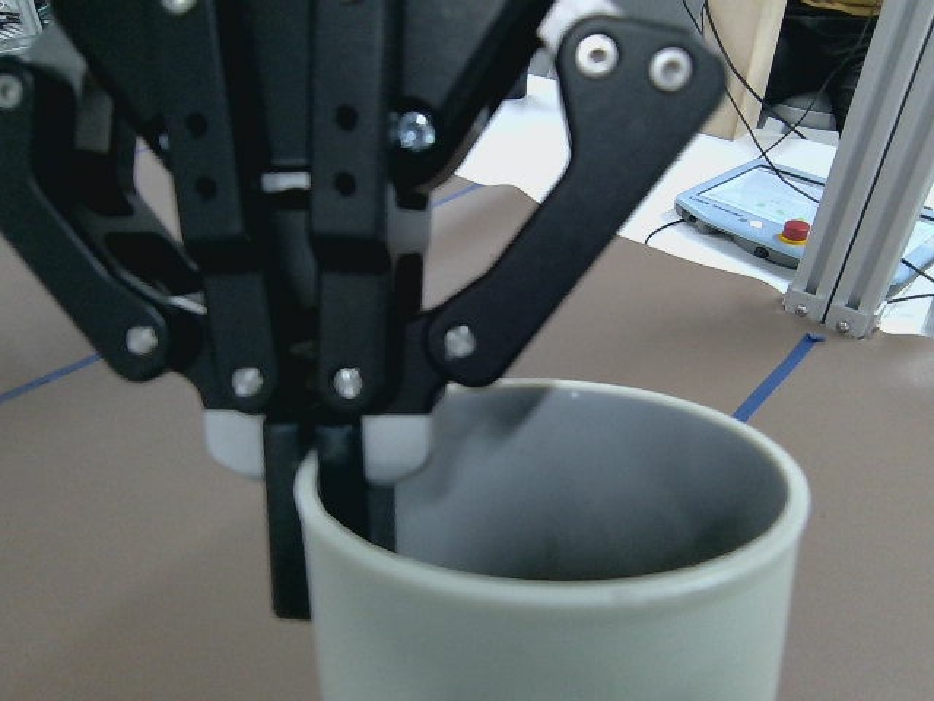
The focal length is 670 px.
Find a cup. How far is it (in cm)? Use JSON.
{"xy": [599, 536], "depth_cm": 16.1}
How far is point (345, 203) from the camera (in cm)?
10.2
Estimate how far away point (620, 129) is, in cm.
9.4
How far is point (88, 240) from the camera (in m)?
0.116
